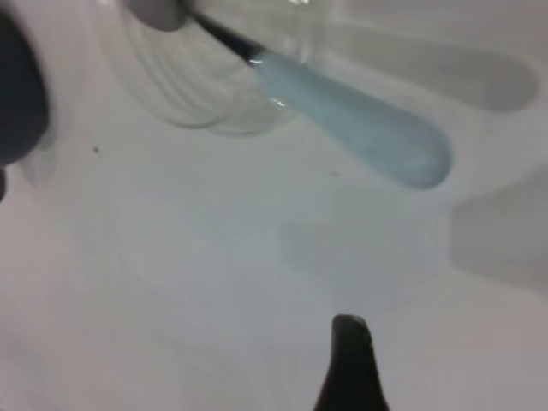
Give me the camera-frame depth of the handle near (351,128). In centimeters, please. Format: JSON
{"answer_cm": 16.7}
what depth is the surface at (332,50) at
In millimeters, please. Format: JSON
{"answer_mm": 159}
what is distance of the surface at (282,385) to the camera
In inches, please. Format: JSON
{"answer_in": 10.2}
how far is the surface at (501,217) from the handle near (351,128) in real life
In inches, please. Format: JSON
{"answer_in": 2.0}
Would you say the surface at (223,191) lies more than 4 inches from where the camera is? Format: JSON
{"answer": true}
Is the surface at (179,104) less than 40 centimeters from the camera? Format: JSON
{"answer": true}
